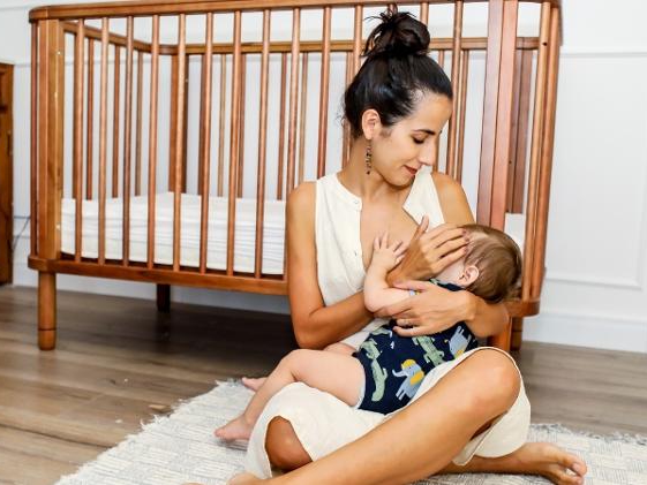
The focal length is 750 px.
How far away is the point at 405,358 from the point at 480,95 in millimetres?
1419

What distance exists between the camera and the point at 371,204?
1.39 metres

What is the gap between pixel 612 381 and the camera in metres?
1.96

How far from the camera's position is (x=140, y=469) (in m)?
1.27

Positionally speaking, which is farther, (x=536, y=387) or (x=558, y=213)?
(x=558, y=213)

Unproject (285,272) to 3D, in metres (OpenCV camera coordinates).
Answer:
(-0.09, 0.07, 1.75)

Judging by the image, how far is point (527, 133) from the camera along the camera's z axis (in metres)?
2.28

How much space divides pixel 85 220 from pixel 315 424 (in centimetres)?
113

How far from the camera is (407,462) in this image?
3.35 ft

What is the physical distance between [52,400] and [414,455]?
93 centimetres

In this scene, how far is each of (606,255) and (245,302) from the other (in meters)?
1.23

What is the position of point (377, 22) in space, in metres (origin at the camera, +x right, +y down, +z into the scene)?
(0.17, -0.68, 2.32)

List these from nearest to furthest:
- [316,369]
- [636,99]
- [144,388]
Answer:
[316,369] → [144,388] → [636,99]

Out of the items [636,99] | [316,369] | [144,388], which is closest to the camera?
[316,369]

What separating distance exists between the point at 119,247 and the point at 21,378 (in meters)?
0.40

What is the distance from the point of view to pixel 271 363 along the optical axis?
2.02m

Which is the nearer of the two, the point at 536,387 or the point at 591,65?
the point at 536,387

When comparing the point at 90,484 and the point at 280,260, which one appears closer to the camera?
the point at 90,484

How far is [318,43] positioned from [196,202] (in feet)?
2.23

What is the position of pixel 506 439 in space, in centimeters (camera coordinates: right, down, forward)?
(29, 32, 121)

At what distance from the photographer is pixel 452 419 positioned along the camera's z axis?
104cm

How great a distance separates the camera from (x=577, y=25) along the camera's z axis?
2.30 meters

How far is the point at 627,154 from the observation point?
229 cm
